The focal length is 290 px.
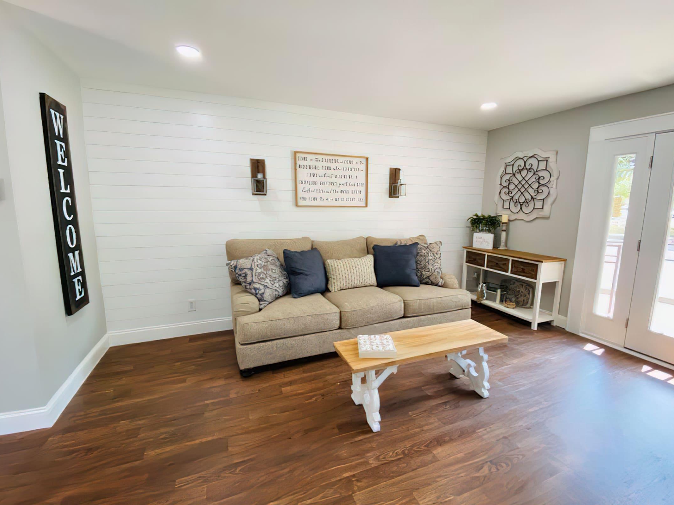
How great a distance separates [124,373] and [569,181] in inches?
190

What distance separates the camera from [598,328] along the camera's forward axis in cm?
297

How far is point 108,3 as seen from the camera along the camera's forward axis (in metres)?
1.69

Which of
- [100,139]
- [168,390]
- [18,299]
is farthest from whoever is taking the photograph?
[100,139]

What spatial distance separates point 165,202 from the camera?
306cm

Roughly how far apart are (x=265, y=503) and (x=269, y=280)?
1688 mm

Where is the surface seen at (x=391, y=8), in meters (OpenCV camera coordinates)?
(0.31, -1.36, 1.62)

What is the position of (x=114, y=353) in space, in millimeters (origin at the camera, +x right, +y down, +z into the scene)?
(-2086, 962, 2902)

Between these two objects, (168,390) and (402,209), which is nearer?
(168,390)

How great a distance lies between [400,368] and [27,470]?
7.94 ft

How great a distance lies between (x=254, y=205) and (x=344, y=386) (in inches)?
83.3

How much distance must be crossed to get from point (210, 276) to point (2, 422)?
1718 millimetres

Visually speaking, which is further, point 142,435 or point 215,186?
point 215,186

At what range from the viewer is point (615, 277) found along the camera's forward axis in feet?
9.23

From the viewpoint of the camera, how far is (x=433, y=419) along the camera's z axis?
195 centimetres

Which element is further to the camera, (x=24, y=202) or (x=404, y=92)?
(x=404, y=92)

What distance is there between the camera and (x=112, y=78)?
273 cm

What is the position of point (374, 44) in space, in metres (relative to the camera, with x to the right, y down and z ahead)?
(0.27, -1.43, 2.00)

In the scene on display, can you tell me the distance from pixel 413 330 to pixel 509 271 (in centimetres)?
198

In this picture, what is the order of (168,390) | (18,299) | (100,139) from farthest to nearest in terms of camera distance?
(100,139) → (168,390) → (18,299)

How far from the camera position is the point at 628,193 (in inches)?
106

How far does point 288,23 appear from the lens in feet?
5.97

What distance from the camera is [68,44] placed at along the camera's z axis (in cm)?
215
